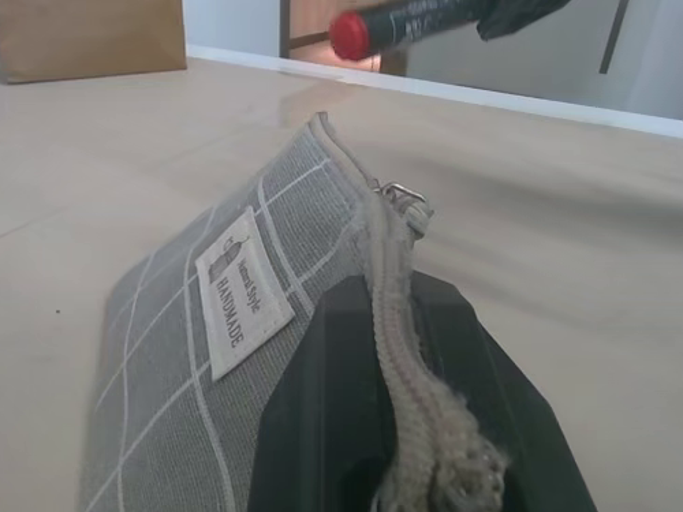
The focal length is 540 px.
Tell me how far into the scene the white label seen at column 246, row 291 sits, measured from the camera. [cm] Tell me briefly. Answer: I'd say 13.4 cm.
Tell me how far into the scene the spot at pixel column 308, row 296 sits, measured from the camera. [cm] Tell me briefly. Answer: I'd say 11.3 cm.
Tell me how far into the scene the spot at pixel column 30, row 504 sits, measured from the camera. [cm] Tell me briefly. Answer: I'd say 15.1 cm.
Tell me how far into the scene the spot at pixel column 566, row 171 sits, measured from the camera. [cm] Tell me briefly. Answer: I'd say 45.5 cm.
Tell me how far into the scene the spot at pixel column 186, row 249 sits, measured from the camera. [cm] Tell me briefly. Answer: I'd say 18.7 cm.
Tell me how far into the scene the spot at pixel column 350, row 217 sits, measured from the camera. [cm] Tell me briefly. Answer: I'd say 11.5 cm.
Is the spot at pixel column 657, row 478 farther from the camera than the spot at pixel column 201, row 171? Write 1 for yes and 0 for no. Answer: 0
